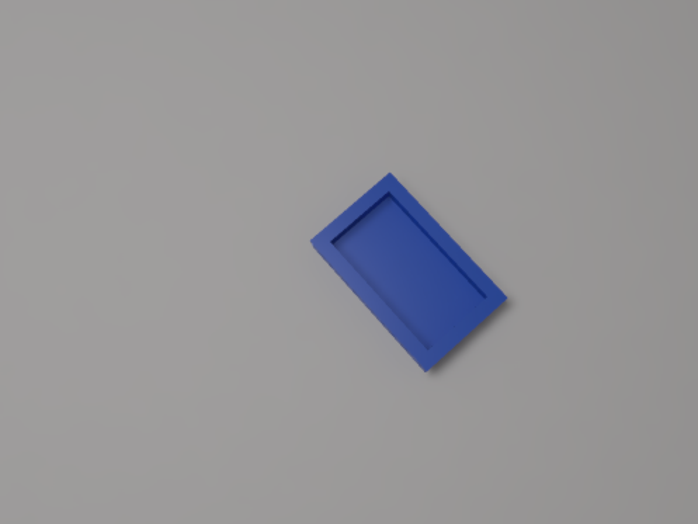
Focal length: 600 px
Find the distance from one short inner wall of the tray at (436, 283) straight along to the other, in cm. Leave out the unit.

6.8

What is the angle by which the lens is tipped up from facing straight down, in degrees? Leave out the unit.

12

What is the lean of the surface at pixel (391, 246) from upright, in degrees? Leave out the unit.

90

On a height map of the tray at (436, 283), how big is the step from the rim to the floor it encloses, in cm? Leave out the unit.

0.8

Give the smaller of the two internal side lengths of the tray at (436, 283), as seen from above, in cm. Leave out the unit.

3.7

